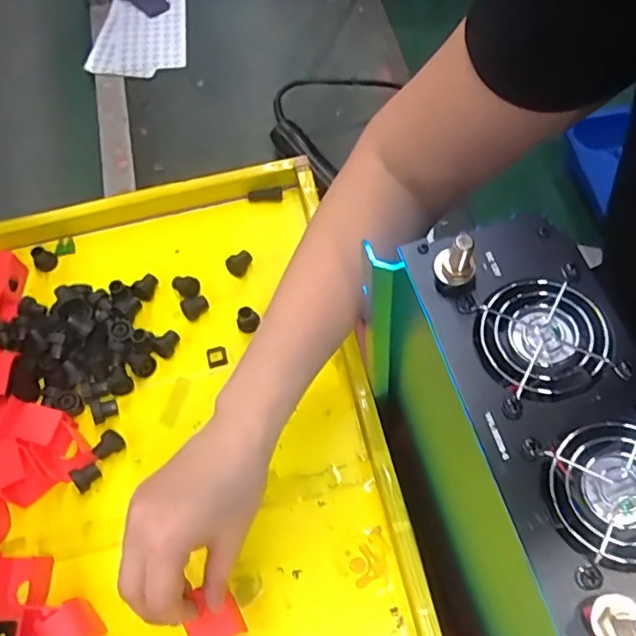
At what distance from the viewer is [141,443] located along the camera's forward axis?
1.557 ft

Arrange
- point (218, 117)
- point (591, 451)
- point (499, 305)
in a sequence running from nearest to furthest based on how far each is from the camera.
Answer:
point (591, 451) → point (499, 305) → point (218, 117)

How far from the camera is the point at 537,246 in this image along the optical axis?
0.267 m

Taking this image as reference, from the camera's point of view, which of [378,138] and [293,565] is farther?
[293,565]

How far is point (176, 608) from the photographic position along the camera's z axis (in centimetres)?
34.2

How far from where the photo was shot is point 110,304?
521mm

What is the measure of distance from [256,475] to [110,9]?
0.799 meters

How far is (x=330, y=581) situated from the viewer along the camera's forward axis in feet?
1.374

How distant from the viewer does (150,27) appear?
868mm

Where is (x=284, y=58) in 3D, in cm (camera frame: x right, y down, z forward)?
(-4.8, -37.4, 86.1)

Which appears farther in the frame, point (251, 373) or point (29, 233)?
point (29, 233)

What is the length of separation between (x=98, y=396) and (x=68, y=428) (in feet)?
0.114

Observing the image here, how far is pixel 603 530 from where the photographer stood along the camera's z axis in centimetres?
21.2

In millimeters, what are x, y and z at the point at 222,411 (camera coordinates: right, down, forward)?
(-64, 63, 387)

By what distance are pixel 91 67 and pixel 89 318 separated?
18.94 inches

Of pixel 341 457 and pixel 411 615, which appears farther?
pixel 341 457

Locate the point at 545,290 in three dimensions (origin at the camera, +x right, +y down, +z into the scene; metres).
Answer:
(0.101, -0.012, 0.255)

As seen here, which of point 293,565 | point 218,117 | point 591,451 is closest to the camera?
point 591,451

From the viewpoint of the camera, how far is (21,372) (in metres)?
0.494

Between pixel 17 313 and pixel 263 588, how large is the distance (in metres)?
0.315

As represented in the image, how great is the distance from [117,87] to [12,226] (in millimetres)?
342

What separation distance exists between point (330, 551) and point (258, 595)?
60mm

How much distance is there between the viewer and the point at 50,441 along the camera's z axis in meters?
0.447
